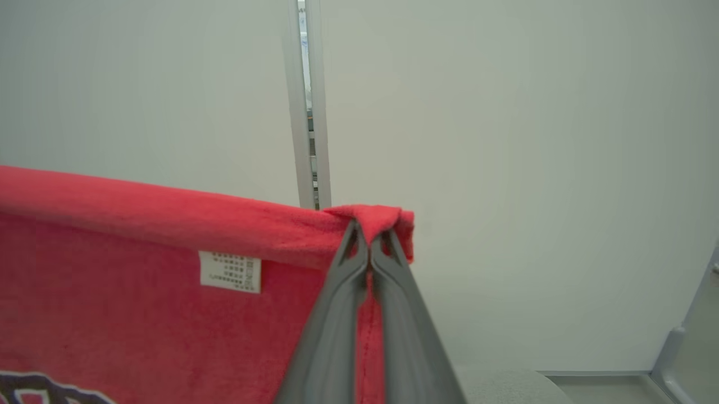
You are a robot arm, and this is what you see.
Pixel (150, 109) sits 24.8 in from the camera.
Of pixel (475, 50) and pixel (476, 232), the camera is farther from pixel (476, 232).
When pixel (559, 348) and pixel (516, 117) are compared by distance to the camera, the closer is pixel (516, 117).
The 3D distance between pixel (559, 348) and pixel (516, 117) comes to 27.0 in.
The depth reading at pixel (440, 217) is 27.2 in.
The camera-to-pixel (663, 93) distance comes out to 23.0 in.
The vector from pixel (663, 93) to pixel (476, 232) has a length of 20.3 in.
